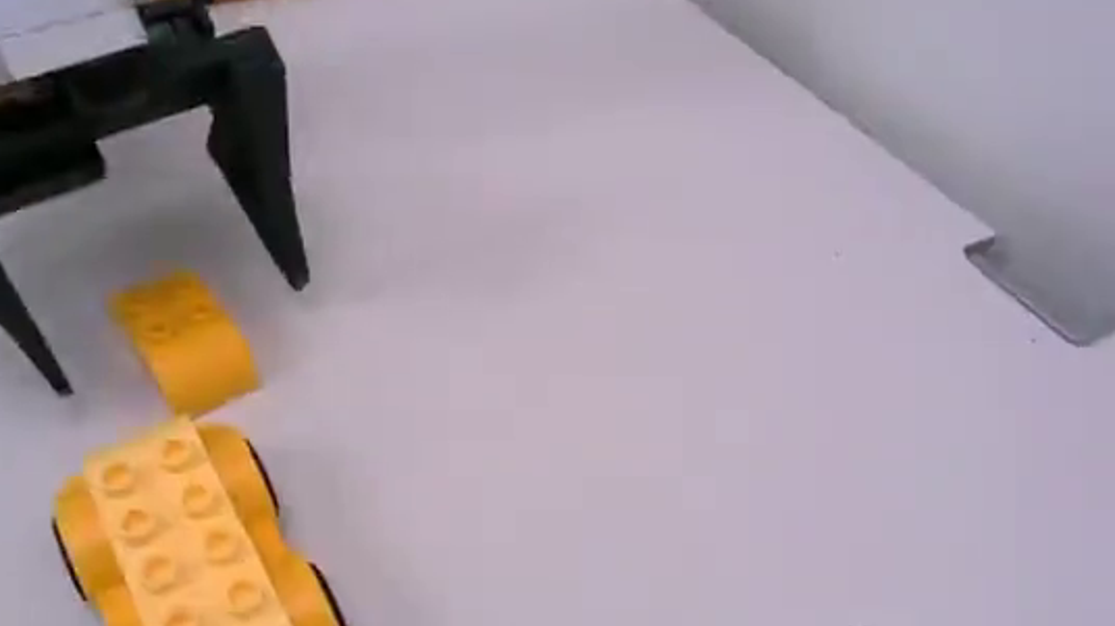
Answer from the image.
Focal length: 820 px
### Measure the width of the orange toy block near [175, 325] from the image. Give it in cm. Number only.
3.2

